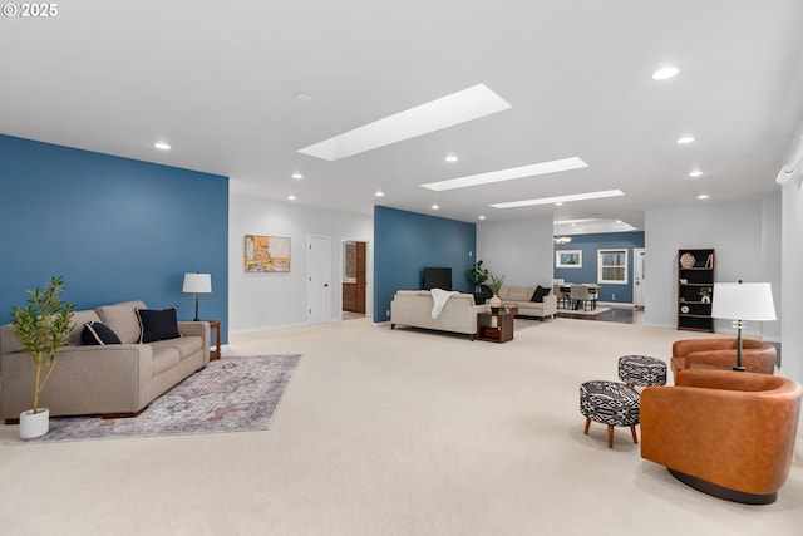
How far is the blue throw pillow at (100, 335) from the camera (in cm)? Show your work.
Edge pixels: (79, 340), (120, 340)
Real size ≈ 38.1 cm
Apparent size = 120 - 79 = 41 px
Focal length ≈ 380 px
Depth = focal length · real size / apparent size = 380 · 38.1 / 41 = 353.1 cm
